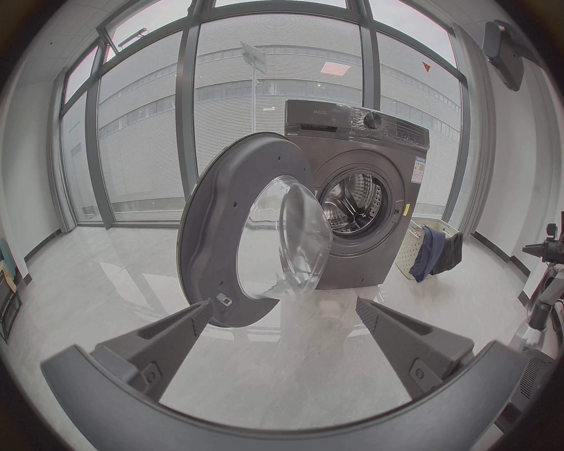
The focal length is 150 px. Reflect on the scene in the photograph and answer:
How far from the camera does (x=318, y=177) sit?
518 millimetres

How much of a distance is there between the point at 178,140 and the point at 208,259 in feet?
4.108

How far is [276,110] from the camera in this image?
3.316 ft

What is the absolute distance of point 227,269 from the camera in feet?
0.738

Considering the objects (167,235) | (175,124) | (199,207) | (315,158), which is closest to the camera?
(199,207)

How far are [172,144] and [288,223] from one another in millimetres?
1449

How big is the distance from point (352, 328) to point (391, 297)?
0.326m

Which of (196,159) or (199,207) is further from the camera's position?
(196,159)

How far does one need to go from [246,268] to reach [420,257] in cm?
93.4

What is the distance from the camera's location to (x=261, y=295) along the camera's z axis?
280 mm

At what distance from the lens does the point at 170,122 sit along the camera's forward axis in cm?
97.8

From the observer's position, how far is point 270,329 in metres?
0.575

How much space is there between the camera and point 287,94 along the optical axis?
0.948 meters

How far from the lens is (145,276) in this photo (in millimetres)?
766

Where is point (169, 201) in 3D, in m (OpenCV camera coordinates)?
(-1.119, -0.239, 1.310)

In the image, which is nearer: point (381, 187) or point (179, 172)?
point (381, 187)

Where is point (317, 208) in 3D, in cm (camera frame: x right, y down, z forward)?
(8.4, -4.1, 35.0)
